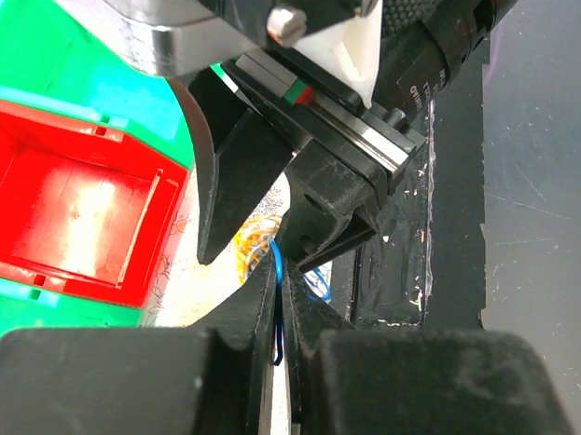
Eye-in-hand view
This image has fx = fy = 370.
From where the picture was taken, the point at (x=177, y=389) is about 0.03 m away.
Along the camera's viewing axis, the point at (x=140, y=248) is 0.28 m out.
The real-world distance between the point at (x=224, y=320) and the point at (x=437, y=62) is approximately 0.11 m.
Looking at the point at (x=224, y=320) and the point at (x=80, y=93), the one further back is the point at (x=80, y=93).
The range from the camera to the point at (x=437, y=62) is 0.13 m.
